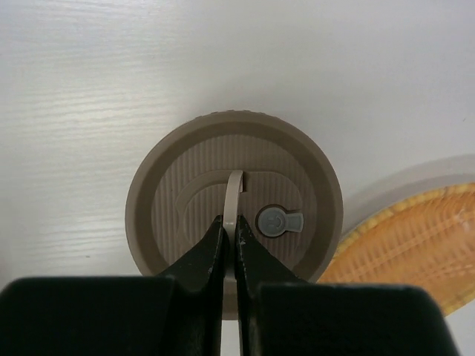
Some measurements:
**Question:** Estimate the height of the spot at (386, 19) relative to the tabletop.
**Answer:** Its height is 0.000 m.

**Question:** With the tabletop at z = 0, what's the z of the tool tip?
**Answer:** I'd estimate 0.062 m.

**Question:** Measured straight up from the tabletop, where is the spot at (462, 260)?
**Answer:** It's 0.019 m up.

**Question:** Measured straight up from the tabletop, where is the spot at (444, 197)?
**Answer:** Its height is 0.025 m.

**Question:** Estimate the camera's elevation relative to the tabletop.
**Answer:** The camera is at 0.203 m.

